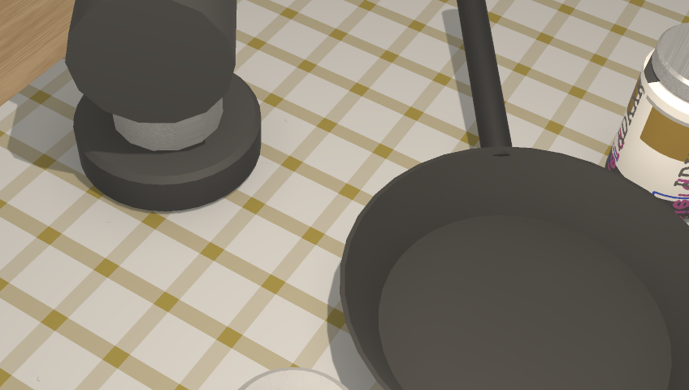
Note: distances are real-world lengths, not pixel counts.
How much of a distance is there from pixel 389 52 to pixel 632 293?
28.4 centimetres

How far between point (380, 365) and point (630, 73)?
0.37 meters

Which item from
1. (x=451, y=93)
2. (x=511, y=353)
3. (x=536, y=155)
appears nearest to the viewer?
(x=511, y=353)

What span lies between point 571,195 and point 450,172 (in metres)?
0.09

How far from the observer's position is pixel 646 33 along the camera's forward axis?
0.82 metres

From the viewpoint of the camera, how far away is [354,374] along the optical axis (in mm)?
577

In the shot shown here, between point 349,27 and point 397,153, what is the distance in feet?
0.49

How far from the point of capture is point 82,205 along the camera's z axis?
0.65 metres

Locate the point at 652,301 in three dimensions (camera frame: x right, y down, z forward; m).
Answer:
(0.202, 0.070, 0.623)

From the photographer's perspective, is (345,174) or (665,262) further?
(345,174)

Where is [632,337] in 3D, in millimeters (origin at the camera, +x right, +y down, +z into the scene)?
(183, 90, 603)

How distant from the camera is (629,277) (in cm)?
63.5

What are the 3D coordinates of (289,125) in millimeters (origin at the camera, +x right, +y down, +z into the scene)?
(-41, -52, 717)

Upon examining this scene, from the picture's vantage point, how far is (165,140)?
636 mm

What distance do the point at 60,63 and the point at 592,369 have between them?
0.46 meters

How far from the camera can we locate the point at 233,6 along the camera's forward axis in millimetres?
596

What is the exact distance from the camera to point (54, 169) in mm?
673

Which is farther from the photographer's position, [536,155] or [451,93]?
[451,93]

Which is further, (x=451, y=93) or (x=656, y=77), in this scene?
(x=451, y=93)

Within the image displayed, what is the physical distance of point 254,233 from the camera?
64.5cm

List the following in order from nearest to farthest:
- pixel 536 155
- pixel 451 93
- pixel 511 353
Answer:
pixel 511 353
pixel 536 155
pixel 451 93

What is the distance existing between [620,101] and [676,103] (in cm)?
15.7

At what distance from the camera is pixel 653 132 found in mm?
627
